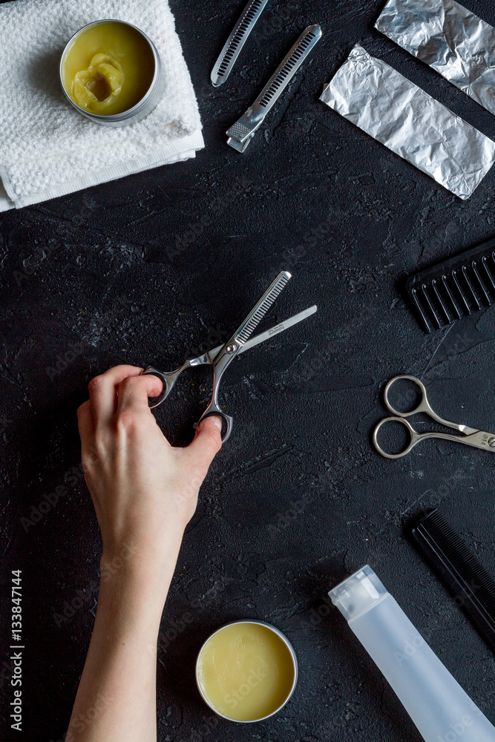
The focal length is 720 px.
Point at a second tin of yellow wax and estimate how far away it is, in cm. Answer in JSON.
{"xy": [246, 671], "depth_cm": 53.0}
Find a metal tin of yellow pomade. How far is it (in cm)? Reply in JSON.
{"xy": [139, 105], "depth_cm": 52.1}
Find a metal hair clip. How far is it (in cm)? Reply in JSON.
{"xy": [271, 90], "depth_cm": 56.3}
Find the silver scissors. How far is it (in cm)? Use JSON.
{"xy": [231, 349], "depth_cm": 54.0}
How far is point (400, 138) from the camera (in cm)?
56.6
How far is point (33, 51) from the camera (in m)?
0.55
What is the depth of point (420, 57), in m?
0.57
